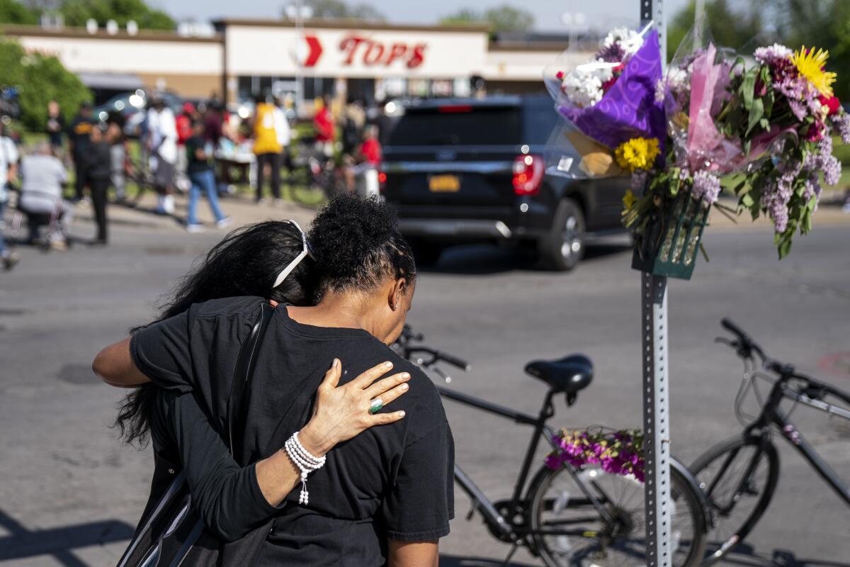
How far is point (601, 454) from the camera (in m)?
3.69
